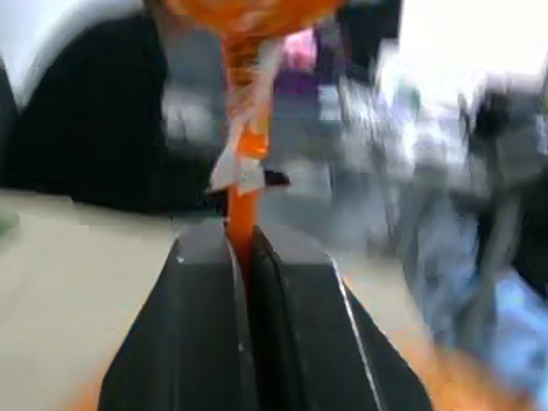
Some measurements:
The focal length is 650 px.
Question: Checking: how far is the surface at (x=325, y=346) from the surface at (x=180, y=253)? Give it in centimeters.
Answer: 2.2 centimeters

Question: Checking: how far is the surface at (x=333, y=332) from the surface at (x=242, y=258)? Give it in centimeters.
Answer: 2.4 centimeters

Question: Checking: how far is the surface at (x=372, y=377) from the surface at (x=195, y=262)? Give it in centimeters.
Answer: 2.4 centimeters

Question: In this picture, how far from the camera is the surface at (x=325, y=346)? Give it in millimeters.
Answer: 67 millimeters

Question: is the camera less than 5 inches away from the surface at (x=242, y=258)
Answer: yes

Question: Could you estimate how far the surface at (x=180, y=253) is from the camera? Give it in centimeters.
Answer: 7.9 centimeters

